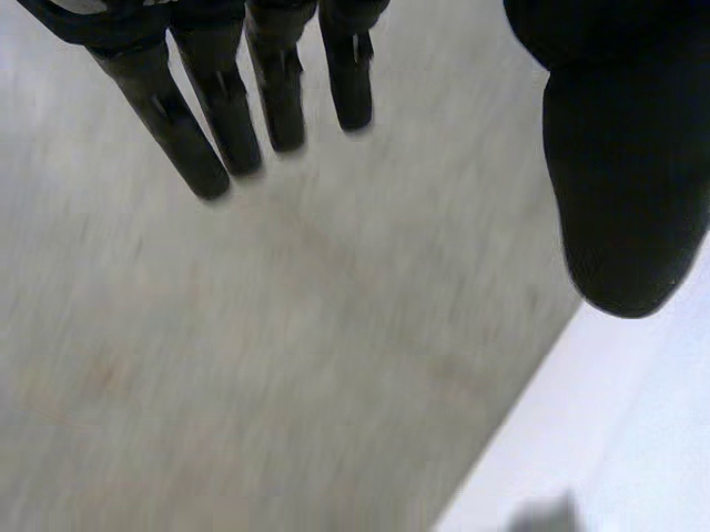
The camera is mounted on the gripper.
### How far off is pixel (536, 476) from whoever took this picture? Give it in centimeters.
44.9cm.

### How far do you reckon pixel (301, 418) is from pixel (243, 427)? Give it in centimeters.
6.6cm.

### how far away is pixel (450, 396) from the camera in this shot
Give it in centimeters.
57.6cm.

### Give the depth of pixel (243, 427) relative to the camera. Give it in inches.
19.3in.

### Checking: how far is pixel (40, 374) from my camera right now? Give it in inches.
17.4in.

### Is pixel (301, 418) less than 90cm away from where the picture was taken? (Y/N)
Y.

